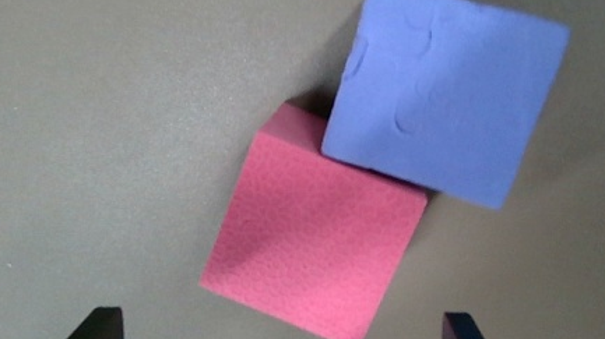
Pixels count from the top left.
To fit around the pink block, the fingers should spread 0.059 metres.
